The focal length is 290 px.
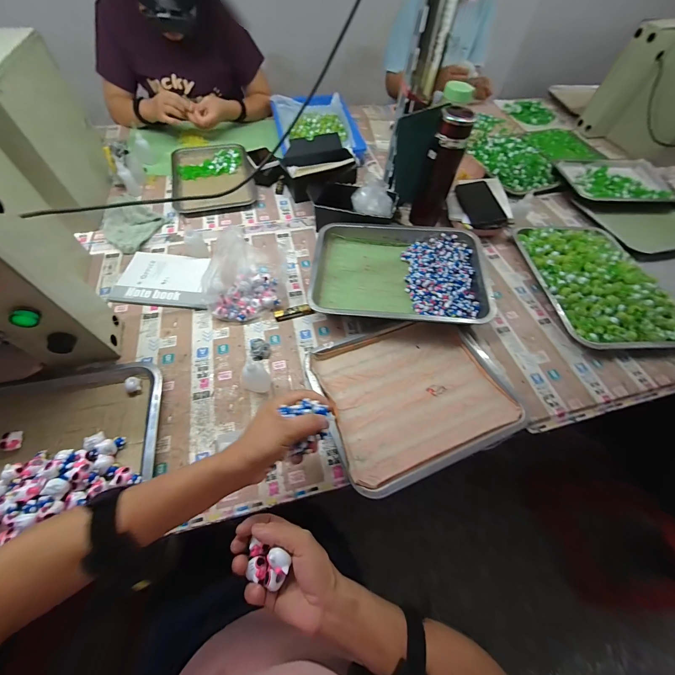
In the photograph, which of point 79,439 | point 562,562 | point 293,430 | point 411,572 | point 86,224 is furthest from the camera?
point 411,572

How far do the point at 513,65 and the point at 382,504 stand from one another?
2.425 meters

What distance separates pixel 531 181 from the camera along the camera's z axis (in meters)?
0.792

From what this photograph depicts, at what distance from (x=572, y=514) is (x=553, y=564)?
0.177 meters

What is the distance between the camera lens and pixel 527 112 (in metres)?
1.007

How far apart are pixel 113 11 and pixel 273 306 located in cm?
94.7

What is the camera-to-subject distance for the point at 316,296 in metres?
0.578

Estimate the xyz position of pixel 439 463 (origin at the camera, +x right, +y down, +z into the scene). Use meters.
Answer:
(0.149, 0.186, 0.424)

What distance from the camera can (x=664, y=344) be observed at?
518 millimetres

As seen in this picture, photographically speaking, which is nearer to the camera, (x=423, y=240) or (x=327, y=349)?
(x=327, y=349)

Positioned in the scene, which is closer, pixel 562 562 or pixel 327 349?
pixel 327 349

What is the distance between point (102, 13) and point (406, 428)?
128.8cm

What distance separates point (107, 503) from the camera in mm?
266

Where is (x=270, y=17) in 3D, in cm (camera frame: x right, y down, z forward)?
(-36.3, -173.2, 156.4)

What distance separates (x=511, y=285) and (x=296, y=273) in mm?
459

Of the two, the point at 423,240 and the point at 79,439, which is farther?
the point at 423,240

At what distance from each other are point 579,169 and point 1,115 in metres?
1.279

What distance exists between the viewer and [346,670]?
1.033 ft

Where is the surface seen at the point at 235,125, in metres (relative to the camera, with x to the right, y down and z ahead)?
(-0.323, -0.676, 0.920)

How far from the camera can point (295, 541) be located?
0.302m

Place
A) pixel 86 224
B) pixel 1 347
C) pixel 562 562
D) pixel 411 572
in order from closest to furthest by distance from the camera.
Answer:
pixel 1 347
pixel 86 224
pixel 562 562
pixel 411 572

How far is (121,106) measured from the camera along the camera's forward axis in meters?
0.878

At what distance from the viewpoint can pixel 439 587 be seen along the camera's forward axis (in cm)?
95.9
